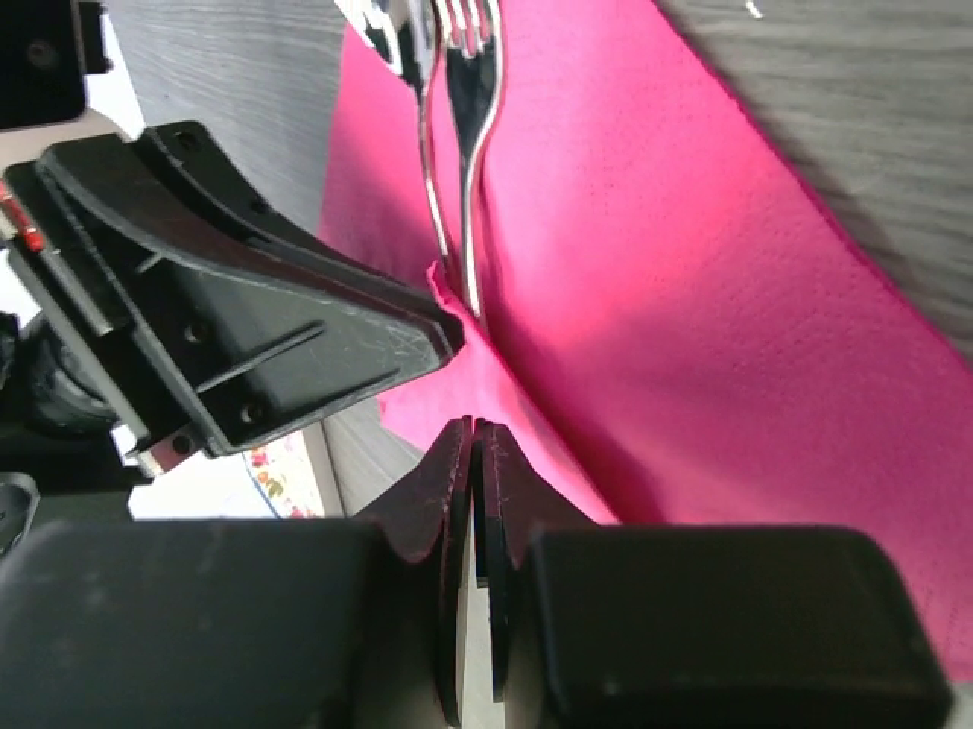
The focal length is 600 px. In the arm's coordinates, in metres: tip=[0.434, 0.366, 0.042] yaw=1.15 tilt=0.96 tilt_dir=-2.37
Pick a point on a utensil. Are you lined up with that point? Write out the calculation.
Utensil: at (397, 29)
Where the gripper would land if lowered straight down: (531, 410)
Gap right in the picture: about -0.052 m
Gap up in the picture: about 0.086 m
Picture right, in the arm's axes = (cos(yaw), sin(yaw)) = (cos(1.15), sin(1.15)) = (0.408, 0.913)
Picture up, in the arm's axes = (-sin(yaw), cos(yaw)) = (-0.913, 0.408)
Move = gap right * picture right + gap up * picture up = -0.052 * (0.408, 0.913) + 0.086 * (-0.913, 0.408) = (-0.100, -0.012) m
Goal = tip + move = (0.434, 0.366) + (-0.100, -0.012) = (0.334, 0.354) m
Length of the move = sqrt((-0.100)^2 + (-0.012)^2) = 0.101 m
Lined up (within 0.02 m)? 0.101 >= 0.02, so no
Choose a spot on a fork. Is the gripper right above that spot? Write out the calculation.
Fork: at (472, 37)
Where the gripper would land if lowered straight down: (531, 410)
Gap right in the picture: about -0.027 m
Gap up in the picture: about 0.087 m
Picture right, in the arm's axes = (cos(yaw), sin(yaw)) = (cos(1.15), sin(1.15)) = (0.408, 0.913)
Picture up, in the arm's axes = (-sin(yaw), cos(yaw)) = (-0.913, 0.408)
Move = gap right * picture right + gap up * picture up = -0.027 * (0.408, 0.913) + 0.087 * (-0.913, 0.408) = (-0.090, 0.011) m
Goal = tip + move = (0.434, 0.366) + (-0.090, 0.011) = (0.344, 0.377) m
Length of the move = sqrt((-0.090)^2 + 0.011^2) = 0.091 m
Lined up (within 0.02 m)? 0.091 >= 0.02, so no
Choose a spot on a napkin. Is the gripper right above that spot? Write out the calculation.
Napkin: at (697, 357)
Where the gripper would land if lowered straight down: (531, 410)
Gap right in the picture: about 0.040 m
Gap up in the picture: about 0.035 m
Picture right, in the arm's axes = (cos(yaw), sin(yaw)) = (cos(1.15), sin(1.15)) = (0.408, 0.913)
Picture up, in the arm's axes = (-sin(yaw), cos(yaw)) = (-0.913, 0.408)
Move = gap right * picture right + gap up * picture up = 0.040 * (0.408, 0.913) + 0.035 * (-0.913, 0.408) = (-0.016, 0.051) m
Goal = tip + move = (0.434, 0.366) + (-0.016, 0.051) = (0.418, 0.417) m
Length of the move = sqrt((-0.016)^2 + 0.051^2) = 0.053 m
Lined up (within 0.02 m)? 0.053 >= 0.02, so no
